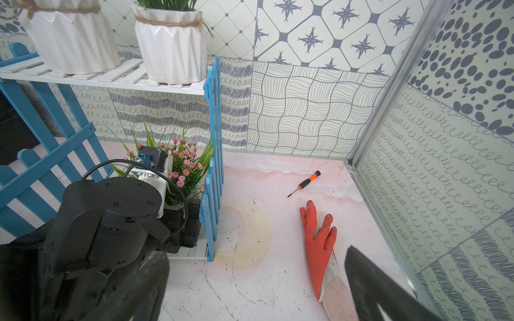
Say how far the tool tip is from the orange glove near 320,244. 32.6 centimeters
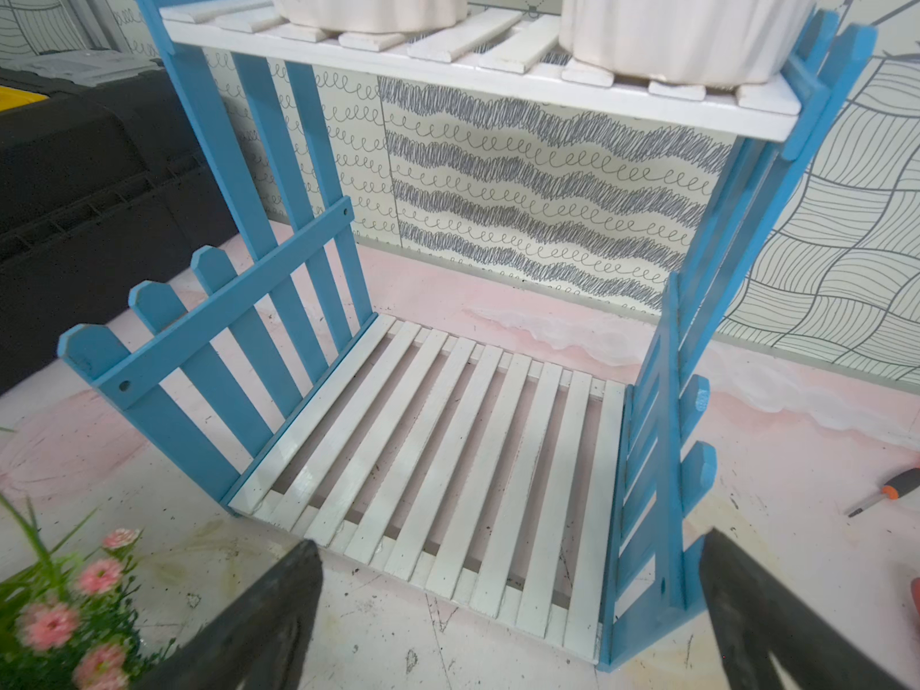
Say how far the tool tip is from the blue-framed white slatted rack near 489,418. 25.7 centimeters
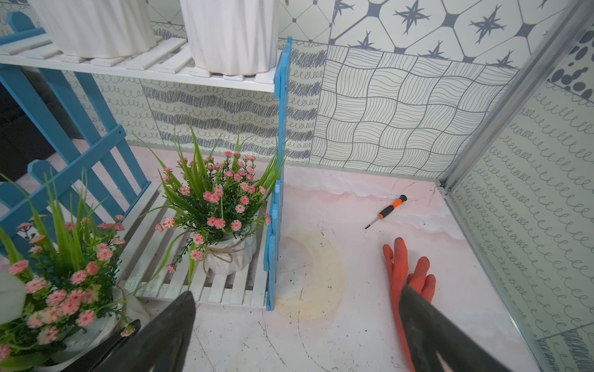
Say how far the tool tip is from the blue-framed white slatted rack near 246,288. 26.5 centimeters
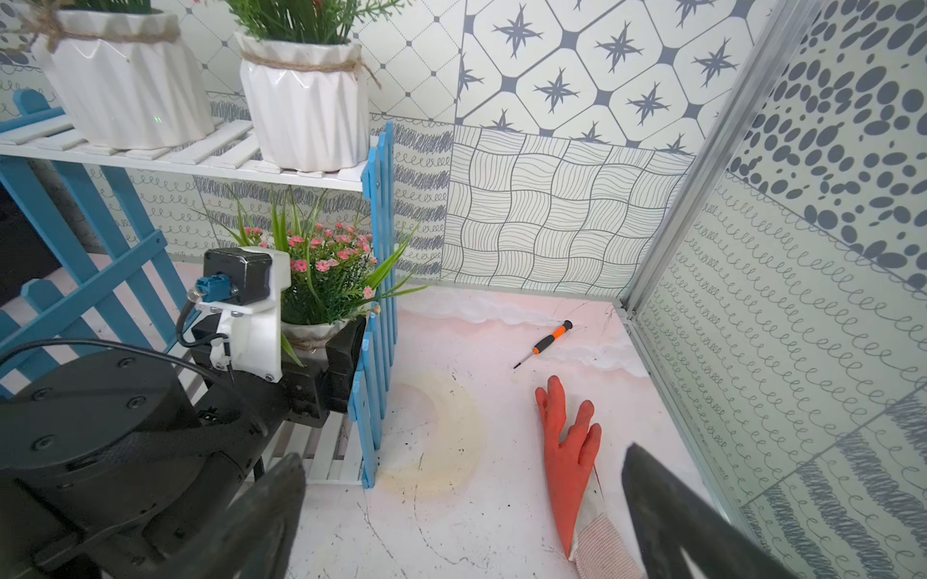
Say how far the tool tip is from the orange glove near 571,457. 33.2 centimeters
